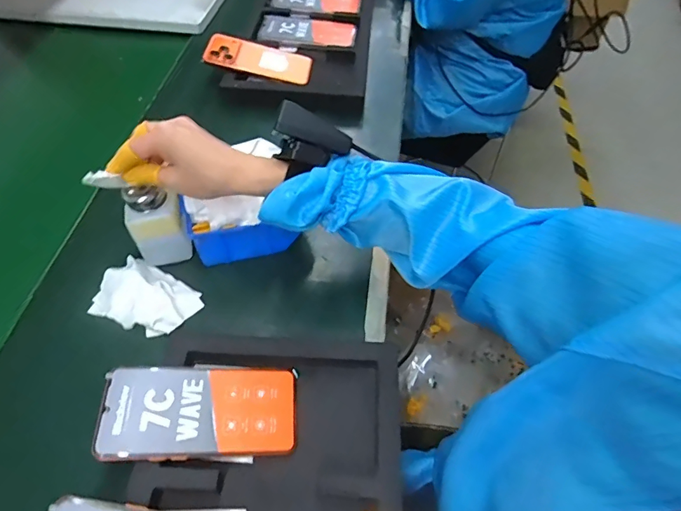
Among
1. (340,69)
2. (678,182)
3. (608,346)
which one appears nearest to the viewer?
(608,346)

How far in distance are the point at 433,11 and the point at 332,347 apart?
0.687 meters

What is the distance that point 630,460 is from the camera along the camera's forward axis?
220 millimetres

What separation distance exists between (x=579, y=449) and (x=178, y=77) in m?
0.753

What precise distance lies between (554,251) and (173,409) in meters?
0.331

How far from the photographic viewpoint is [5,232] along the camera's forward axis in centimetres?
72.3

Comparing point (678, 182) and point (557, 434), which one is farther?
point (678, 182)

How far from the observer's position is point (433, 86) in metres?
1.002

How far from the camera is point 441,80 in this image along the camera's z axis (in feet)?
3.246

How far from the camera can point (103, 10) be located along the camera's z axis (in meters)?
0.832

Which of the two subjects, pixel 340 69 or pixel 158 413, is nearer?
pixel 158 413

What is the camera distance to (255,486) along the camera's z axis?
14.91 inches

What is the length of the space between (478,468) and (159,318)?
0.332 m

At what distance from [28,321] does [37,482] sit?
0.161m

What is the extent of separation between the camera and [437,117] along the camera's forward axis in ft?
3.332

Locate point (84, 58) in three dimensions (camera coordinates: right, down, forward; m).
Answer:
(-0.493, -0.379, 0.848)

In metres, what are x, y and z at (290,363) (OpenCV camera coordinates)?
(-0.049, 0.105, 0.430)

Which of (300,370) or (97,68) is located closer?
(300,370)

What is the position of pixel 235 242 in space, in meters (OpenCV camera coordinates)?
(-0.116, -0.014, 0.486)

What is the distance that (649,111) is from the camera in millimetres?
1555

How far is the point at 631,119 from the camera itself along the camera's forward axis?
1.564 metres

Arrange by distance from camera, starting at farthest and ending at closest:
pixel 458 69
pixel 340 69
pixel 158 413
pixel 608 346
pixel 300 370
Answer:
pixel 458 69
pixel 340 69
pixel 300 370
pixel 158 413
pixel 608 346

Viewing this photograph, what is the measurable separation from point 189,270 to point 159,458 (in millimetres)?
210
